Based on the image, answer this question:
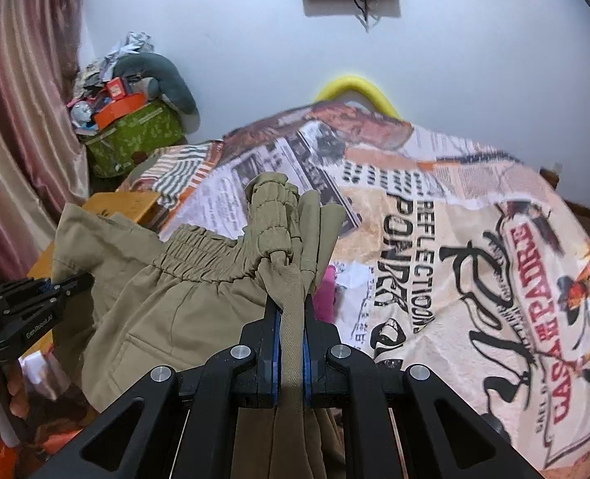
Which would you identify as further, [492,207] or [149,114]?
[149,114]

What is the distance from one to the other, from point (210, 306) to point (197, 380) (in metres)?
0.104

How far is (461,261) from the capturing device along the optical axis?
246 mm

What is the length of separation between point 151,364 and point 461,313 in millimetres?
257

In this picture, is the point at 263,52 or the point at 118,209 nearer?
the point at 118,209

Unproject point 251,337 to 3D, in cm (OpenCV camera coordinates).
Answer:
(-1.6, 3.6, 8.8)

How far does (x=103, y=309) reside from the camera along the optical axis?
0.669 feet

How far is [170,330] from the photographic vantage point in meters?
0.160

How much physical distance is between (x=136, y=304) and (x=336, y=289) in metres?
0.191

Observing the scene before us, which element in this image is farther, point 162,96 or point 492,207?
point 162,96

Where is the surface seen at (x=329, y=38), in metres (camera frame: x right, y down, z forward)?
(0.159, -0.885, 0.858)

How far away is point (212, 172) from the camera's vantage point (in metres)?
0.444

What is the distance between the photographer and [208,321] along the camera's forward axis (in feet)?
0.523

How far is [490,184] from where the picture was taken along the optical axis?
285 mm

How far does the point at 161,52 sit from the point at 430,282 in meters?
1.636

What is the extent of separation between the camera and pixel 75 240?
7.70 inches

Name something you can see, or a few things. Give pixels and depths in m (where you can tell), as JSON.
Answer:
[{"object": "newspaper-print blanket", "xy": [437, 223], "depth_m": 0.287}, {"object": "curtain", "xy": [8, 132]}, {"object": "yellow cushion", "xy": [355, 87], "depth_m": 0.977}, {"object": "green box", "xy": [132, 136], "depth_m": 1.007}]

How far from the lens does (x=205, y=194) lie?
405 millimetres
